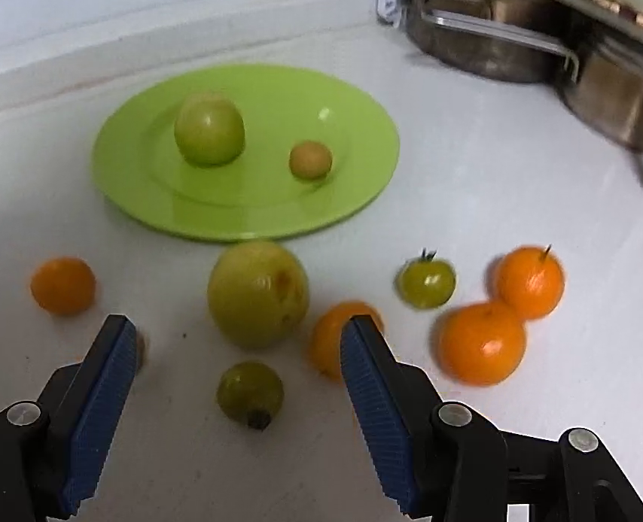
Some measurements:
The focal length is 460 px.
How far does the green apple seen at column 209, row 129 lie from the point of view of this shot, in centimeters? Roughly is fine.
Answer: 29cm.
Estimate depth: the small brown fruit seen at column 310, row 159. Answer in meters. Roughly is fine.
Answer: 0.29m.
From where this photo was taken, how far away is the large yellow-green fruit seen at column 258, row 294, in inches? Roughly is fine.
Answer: 8in.
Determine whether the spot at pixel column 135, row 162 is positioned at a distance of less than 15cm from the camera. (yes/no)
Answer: No.
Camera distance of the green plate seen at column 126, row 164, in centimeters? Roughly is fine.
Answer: 29cm.
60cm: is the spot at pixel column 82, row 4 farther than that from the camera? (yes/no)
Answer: No.
